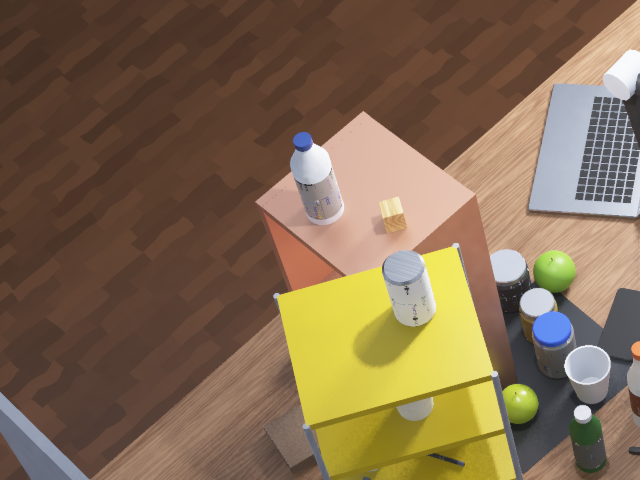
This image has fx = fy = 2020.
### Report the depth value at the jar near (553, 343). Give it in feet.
12.1 feet.

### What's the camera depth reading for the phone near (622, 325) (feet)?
12.6 feet.

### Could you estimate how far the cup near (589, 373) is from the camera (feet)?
12.4 feet.

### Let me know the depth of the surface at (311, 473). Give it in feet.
12.4 feet.

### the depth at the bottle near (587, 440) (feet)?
11.7 feet.

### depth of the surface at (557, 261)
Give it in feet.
12.7 feet.

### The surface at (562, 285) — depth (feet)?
12.7 feet.

